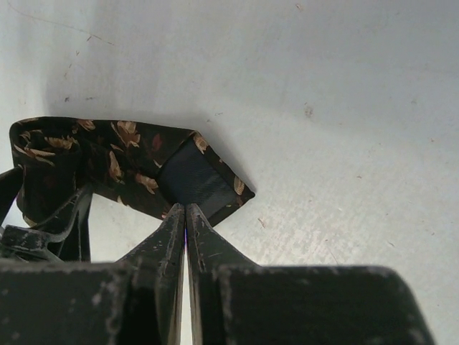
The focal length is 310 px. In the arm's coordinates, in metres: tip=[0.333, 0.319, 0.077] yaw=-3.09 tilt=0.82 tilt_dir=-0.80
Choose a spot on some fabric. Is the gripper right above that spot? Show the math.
Fabric: at (72, 152)
Where the gripper would land: (240, 176)
Offset right in the image ≈ -0.154 m
Offset up in the image ≈ -0.001 m
Image right, in the arm's axes = (cos(yaw), sin(yaw)) = (cos(-3.09), sin(-3.09)) = (-0.999, -0.052)
Image up, in the arm's axes = (-sin(yaw), cos(yaw)) = (0.052, -0.999)
Move = offset right × image right + offset up × image up = -0.154 × (-0.999, -0.052) + (-0.001) × (0.052, -0.999) = (0.154, 0.009) m
Goal = tip + move = (0.333, 0.319) + (0.154, 0.009) = (0.487, 0.328) m
Distance to move = √(0.154² + 0.009²) = 0.154 m
Lined up (within 0.02 m)? 0.154 ≥ 0.02, so no
